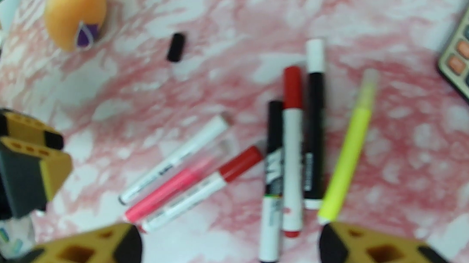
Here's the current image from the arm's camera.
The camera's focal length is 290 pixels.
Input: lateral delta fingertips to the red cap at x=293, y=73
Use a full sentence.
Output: The off-center distance of the red cap at x=293, y=73 from the gripper centerline is 5.1 cm right.
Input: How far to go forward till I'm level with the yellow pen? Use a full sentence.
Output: Depth-wise, along the approach, the yellow pen lies in front of the fingers by 9.4 cm.
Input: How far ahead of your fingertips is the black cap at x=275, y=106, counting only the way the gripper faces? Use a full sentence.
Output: Projected onto the approach axis, the distance from the fingertips to the black cap at x=275, y=106 comes to 15.8 cm.
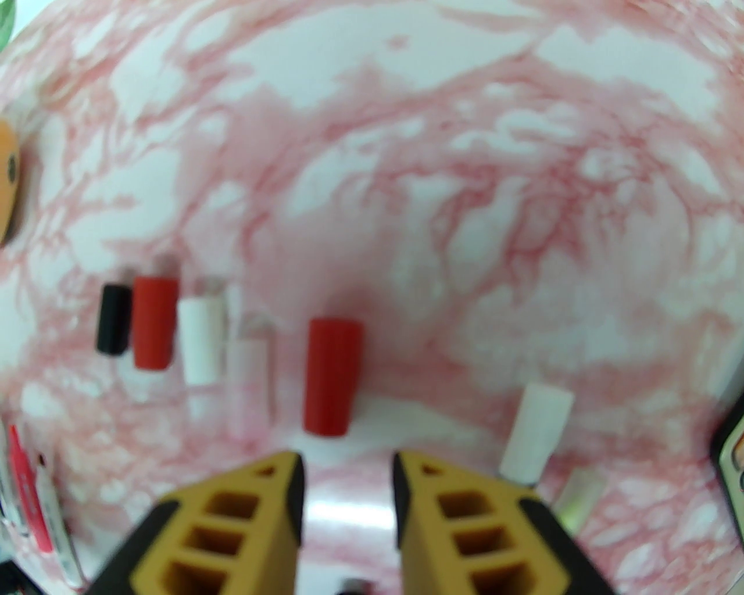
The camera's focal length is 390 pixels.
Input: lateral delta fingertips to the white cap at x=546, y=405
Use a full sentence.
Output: The off-center distance of the white cap at x=546, y=405 from the gripper centerline is 5.7 cm right.
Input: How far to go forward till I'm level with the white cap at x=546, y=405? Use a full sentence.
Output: Depth-wise, along the approach, the white cap at x=546, y=405 lies in front of the fingers by 1.5 cm.
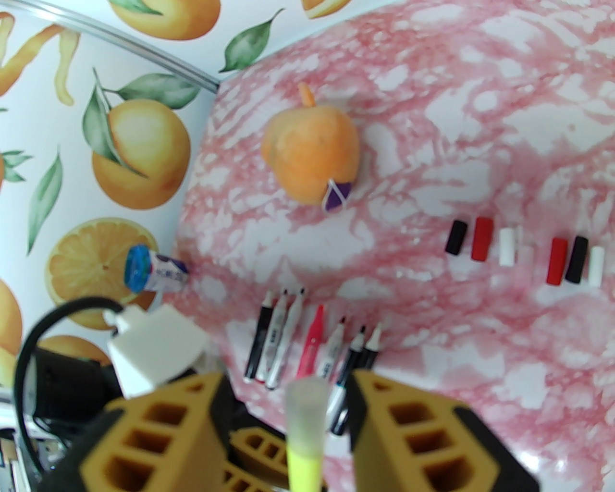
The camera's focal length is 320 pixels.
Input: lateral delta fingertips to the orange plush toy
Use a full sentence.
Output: The off-center distance of the orange plush toy from the gripper centerline is 2.0 cm right.
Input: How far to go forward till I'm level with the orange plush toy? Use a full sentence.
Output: Depth-wise, along the approach, the orange plush toy lies in front of the fingers by 25.8 cm.
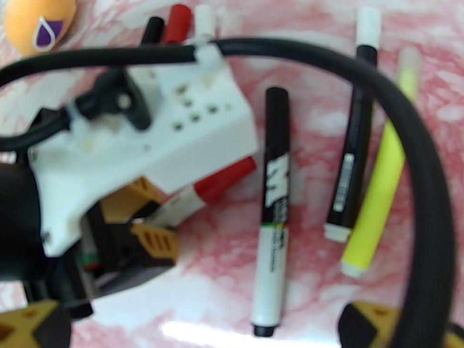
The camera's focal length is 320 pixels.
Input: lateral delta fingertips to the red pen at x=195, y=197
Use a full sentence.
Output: The off-center distance of the red pen at x=195, y=197 from the gripper centerline is 0.8 cm left.
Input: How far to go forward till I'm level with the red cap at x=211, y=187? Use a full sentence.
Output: Depth-wise, along the approach, the red cap at x=211, y=187 lies in front of the fingers by 10.3 cm.
